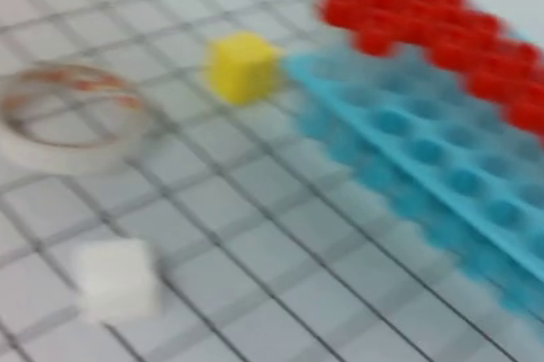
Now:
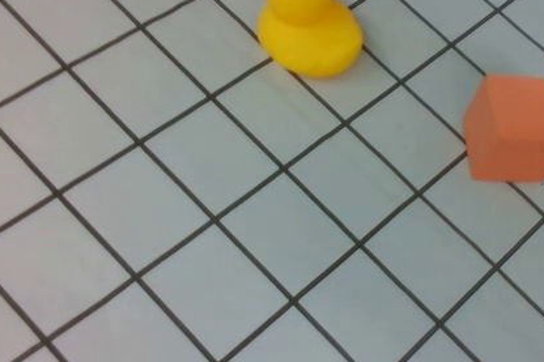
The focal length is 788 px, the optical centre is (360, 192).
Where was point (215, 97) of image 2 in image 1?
out of view
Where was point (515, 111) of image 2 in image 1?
out of view
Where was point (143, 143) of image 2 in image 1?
out of view
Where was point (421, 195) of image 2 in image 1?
out of view
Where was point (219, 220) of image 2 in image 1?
out of view
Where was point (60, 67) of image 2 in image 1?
out of view
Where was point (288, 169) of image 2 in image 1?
out of view
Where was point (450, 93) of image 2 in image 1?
out of view
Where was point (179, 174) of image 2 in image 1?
out of view
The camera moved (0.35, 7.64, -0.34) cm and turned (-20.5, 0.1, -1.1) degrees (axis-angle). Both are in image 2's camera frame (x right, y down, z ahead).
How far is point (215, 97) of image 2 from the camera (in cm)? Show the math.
Same point in image 1: out of view, so can't triangulate
Depth by eye ~ 36.7 cm
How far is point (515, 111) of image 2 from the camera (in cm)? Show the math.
Same point in image 1: out of view, so can't triangulate
Depth by eye ~ 35.6 cm
